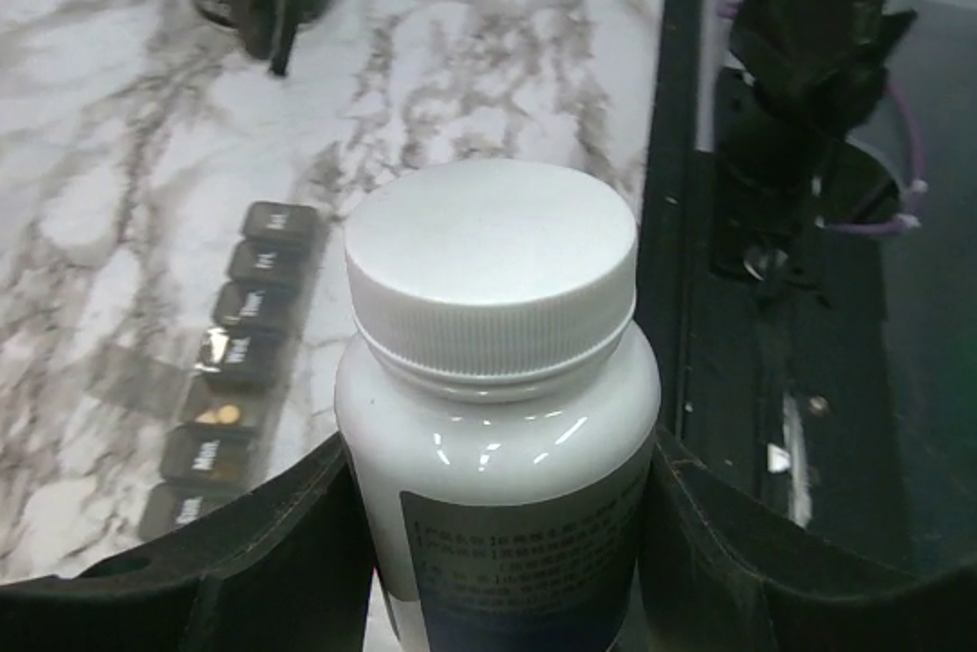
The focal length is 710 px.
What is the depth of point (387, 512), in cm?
10.1
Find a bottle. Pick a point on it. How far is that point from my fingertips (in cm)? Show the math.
Where the fingertips would meet: at (508, 437), depth ≈ 14.9 cm
Bottle: at (495, 392), depth ≈ 8.7 cm
Forward = object depth − fingertip depth = 8.7 − 14.9 = -6.2 cm
Right of the fingertips ≈ 0.1 cm
Down from the fingertips ≈ -1.3 cm
Total distance = √(forward² + right² + down²) = √((-6.2)² + 0.1² + (-1.3)²) = 6.3 cm
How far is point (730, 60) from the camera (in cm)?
56.2
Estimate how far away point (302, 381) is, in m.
0.38
